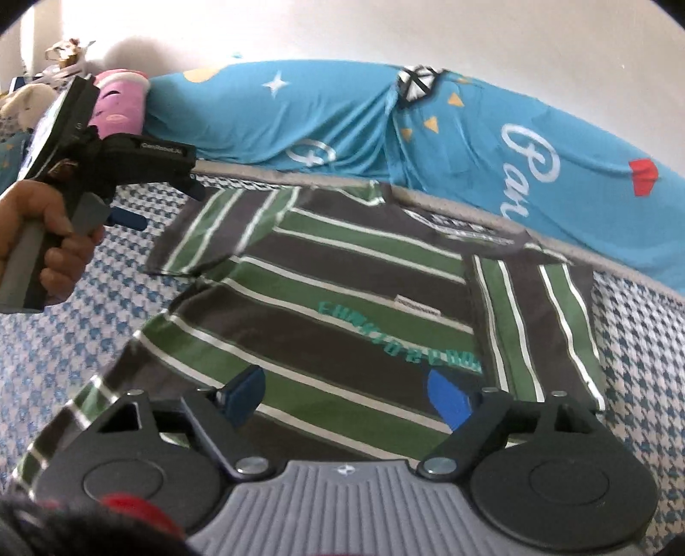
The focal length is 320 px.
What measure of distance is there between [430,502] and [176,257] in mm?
321

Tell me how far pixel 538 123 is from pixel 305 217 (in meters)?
0.307

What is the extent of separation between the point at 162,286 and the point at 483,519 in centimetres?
30.8

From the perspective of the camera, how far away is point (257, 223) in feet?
1.057

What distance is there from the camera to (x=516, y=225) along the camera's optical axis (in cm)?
34.5

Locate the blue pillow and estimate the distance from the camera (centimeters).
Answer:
[514,141], 31.4 centimeters

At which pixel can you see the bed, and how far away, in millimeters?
[107,308], 247 millimeters

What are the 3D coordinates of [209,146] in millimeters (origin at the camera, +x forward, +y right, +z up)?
(460, -230, 250)

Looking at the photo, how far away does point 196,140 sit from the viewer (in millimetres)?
462

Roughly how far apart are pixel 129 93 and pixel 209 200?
323mm

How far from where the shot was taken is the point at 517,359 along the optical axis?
0.218 m

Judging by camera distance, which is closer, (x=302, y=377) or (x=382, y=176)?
(x=302, y=377)

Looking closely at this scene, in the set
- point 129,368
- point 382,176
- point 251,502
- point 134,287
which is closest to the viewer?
point 251,502

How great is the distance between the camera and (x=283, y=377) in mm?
208

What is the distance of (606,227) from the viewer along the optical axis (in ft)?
1.000

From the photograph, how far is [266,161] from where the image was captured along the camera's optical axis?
0.437 meters

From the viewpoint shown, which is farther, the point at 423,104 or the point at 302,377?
the point at 423,104

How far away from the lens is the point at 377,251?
0.970 ft

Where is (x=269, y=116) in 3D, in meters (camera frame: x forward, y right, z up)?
(0.406, -0.112, 0.263)
